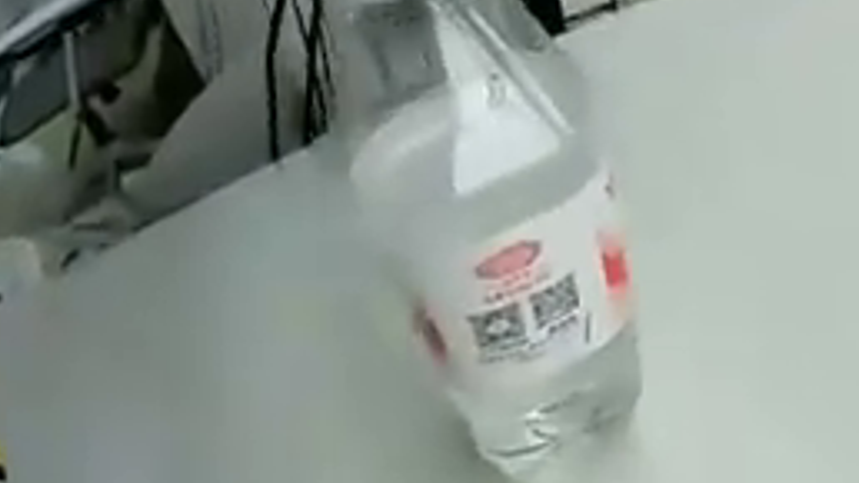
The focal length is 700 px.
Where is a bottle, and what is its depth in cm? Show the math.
Pixel: (481, 181)
Endpoints: (353, 190), (583, 121)
Apparent size = sqrt((583 - 353)^2 + (190 - 121)^2) = 240 px
Actual size ≈ 4.7 cm
Distance from the camera = focal length * actual size / apparent size = 700 * 4.7 / 240 = 13.7 cm
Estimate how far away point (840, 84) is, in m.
0.306
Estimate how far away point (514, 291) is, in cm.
14.2
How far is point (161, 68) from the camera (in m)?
1.951
